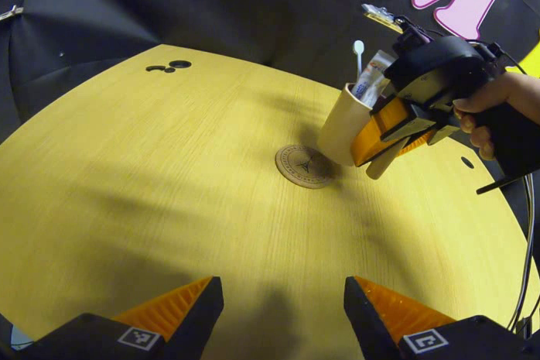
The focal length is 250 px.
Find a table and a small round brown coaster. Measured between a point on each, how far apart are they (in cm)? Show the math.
Table: at (141, 198), depth ≈ 23.9 cm
Small round brown coaster: at (302, 165), depth ≈ 36.7 cm
Offset across the image ≈ 18.9 cm
Depth offset = 36.7 − 23.9 = 12.8 cm
Total distance = √(offset across the image² + depth offset²) = √(18.9² + 12.8²) = 22.8 cm
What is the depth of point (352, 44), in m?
0.515
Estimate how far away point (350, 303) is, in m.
0.129
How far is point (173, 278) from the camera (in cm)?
19.1
